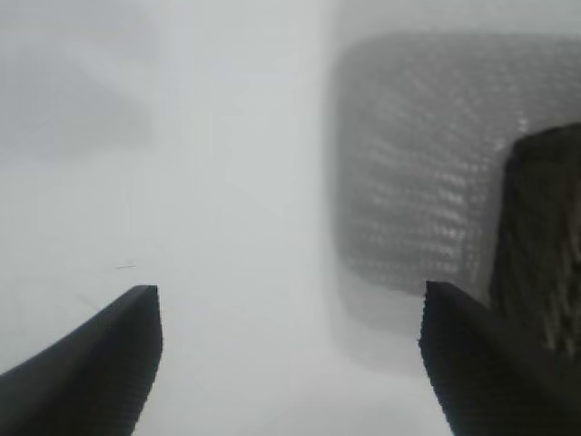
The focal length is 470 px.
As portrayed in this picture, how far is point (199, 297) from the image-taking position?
0.297m

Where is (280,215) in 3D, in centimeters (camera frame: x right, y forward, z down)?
(-0.9, 28.8, 0.6)

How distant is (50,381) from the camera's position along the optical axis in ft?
0.243

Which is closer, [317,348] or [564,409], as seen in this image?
[564,409]

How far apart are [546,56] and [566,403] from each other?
0.258 m

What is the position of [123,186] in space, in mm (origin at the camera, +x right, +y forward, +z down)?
(-101, 276, -11)

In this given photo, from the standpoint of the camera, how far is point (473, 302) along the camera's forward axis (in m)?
0.109

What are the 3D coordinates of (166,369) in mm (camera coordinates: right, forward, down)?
(-84, 308, 106)

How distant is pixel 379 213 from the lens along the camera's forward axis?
292mm

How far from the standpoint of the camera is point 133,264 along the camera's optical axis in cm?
28.8

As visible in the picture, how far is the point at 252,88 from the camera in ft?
0.875

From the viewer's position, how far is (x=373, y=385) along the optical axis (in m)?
0.322

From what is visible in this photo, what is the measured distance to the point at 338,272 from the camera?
30.0 cm

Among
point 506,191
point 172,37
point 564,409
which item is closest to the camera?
point 564,409

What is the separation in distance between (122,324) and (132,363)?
11 millimetres

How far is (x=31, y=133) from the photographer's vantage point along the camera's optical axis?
0.867 feet

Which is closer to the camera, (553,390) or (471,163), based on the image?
(553,390)

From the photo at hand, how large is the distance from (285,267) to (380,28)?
15.2cm

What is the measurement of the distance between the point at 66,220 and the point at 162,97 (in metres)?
0.093

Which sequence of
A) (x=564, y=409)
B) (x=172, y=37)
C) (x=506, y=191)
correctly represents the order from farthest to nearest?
(x=506, y=191)
(x=172, y=37)
(x=564, y=409)

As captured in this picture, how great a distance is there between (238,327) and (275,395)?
5.7 cm

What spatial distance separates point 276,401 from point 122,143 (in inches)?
7.72
